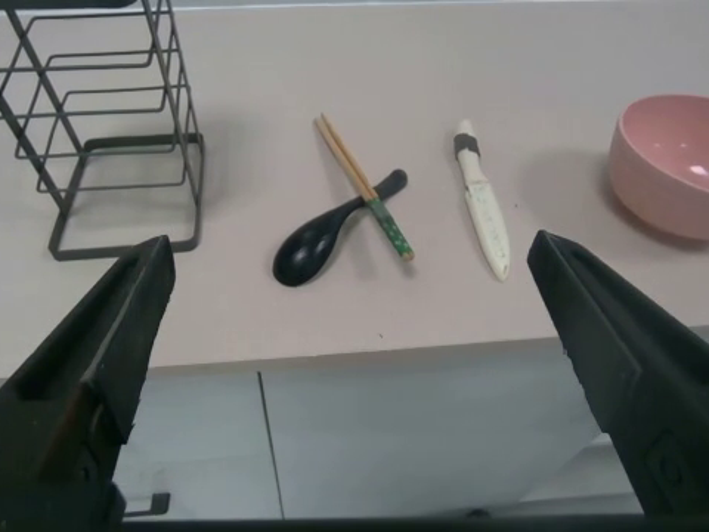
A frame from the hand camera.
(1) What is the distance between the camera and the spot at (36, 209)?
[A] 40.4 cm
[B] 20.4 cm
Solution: A
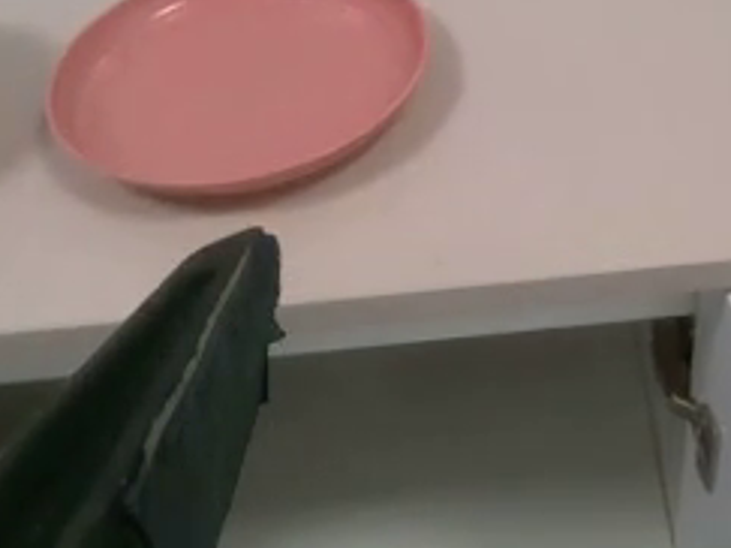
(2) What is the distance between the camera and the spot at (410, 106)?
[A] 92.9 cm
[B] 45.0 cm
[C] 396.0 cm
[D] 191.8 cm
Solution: B
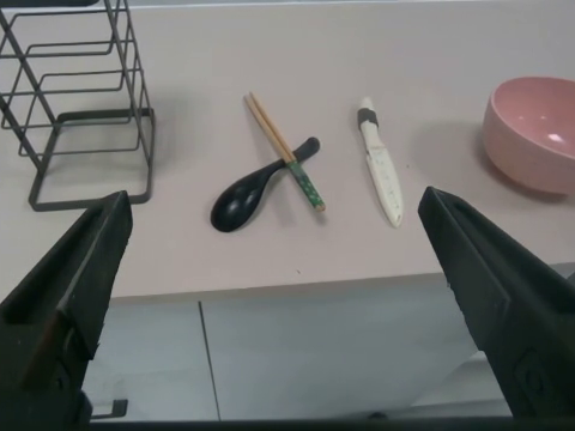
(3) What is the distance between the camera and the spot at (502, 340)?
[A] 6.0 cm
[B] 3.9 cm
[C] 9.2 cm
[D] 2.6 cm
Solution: C
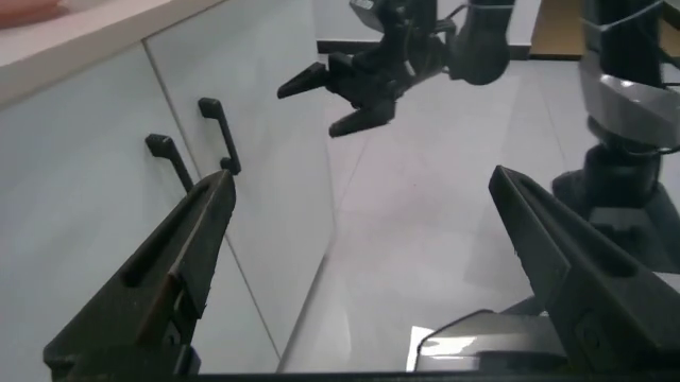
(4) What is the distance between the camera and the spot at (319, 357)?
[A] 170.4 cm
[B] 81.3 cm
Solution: B
